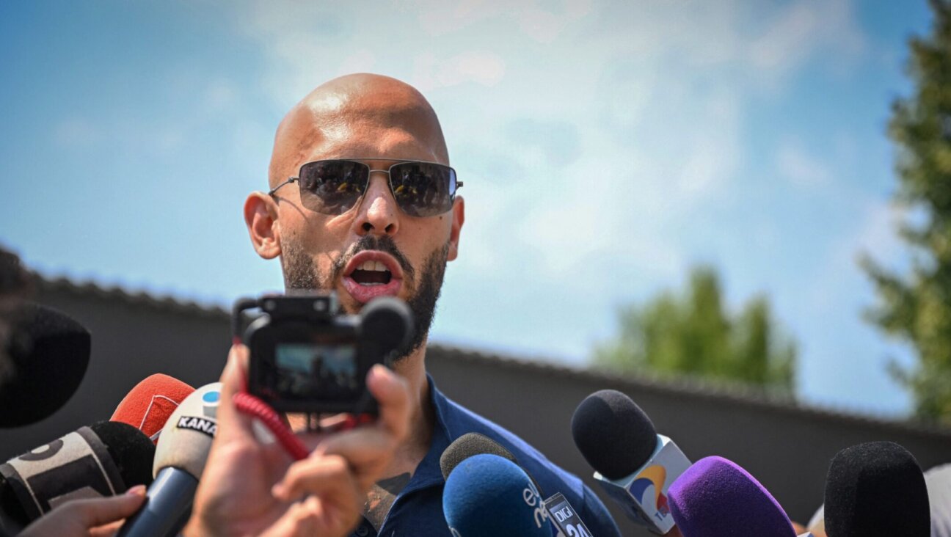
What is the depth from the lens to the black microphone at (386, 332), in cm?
143.8
